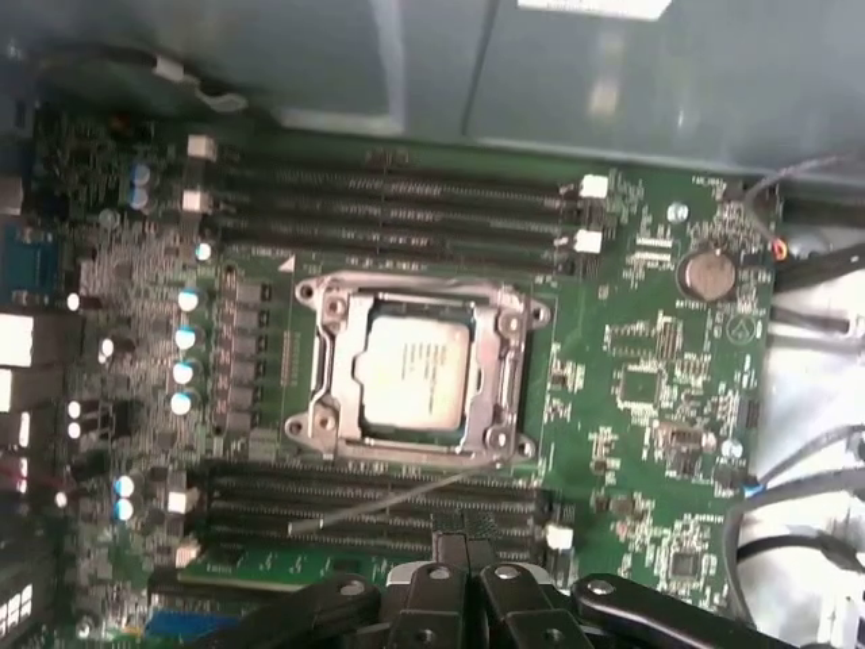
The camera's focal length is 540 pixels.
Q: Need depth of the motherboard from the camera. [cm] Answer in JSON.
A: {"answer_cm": 21.8}
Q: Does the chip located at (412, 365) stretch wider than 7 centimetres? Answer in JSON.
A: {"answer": false}
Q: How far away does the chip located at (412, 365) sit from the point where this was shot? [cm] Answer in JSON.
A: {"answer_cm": 21.5}
